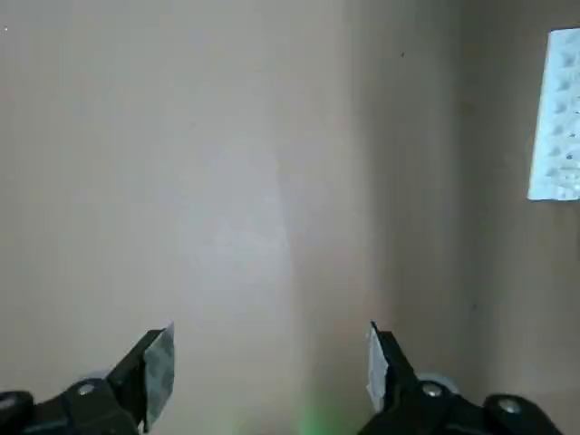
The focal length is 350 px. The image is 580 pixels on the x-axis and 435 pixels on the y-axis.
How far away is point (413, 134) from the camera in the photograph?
0.489 meters

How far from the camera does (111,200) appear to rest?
542 mm

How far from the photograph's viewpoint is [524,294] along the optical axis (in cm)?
54.6

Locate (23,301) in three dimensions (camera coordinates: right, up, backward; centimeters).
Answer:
(-46.4, -13.6, -60.2)

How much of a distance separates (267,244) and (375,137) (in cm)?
22.5

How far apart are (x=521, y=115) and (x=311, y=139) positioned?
0.942ft

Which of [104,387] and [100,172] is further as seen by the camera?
[100,172]

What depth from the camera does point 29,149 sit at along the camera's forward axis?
1.726 ft

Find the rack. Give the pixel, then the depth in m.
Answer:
(555,114), 0.464 m

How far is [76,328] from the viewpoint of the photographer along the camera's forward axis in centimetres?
61.2

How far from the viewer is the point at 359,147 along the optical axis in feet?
1.637

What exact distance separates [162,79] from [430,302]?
52.2cm

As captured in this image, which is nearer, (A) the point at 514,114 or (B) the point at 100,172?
(A) the point at 514,114

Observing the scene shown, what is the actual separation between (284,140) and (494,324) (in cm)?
44.6

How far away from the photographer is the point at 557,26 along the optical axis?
442 millimetres

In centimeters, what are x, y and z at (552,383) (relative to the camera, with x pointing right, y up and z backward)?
(44.0, -27.2, -58.9)

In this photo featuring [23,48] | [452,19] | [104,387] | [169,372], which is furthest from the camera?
[23,48]

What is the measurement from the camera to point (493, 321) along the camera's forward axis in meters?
0.562
